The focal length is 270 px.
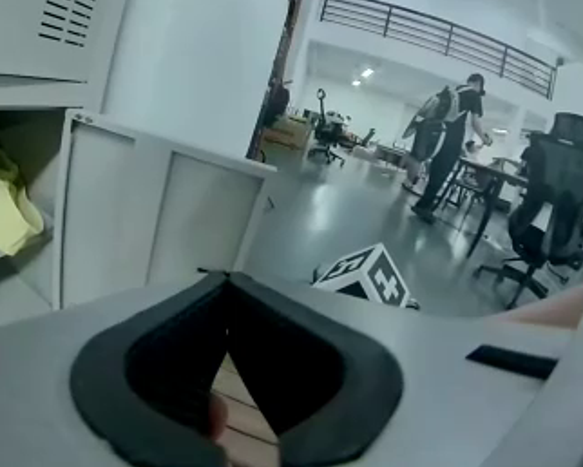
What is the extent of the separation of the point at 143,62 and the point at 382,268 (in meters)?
0.367

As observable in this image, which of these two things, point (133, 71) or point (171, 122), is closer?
point (133, 71)

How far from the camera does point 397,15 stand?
4.498 meters

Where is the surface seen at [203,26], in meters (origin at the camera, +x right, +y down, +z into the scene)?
(-0.122, -0.307, 0.313)

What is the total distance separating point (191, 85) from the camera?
362mm

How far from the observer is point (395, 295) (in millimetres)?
279

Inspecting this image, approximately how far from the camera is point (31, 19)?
0.117m

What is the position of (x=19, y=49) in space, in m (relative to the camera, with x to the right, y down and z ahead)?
(-0.236, -0.144, 0.124)

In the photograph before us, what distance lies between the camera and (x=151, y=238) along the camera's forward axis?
323 millimetres

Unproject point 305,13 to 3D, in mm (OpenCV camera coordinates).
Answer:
(486, -4147, 4206)

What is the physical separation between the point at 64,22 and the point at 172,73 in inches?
6.57

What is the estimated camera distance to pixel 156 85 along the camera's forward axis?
0.289 m

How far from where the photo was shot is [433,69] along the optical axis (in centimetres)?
501.6

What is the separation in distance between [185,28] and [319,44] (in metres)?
5.558

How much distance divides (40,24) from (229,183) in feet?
0.866

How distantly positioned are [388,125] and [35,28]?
5.925 metres

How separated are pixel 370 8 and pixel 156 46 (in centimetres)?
626.5

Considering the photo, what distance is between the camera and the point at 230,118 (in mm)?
577

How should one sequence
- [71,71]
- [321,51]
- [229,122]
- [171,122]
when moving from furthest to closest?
[321,51]
[229,122]
[171,122]
[71,71]

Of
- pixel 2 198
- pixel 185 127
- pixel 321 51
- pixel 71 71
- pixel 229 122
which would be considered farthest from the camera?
pixel 321 51

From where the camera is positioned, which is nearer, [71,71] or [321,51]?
[71,71]

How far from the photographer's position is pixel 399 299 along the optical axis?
284 millimetres

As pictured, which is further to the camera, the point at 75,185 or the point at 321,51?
the point at 321,51
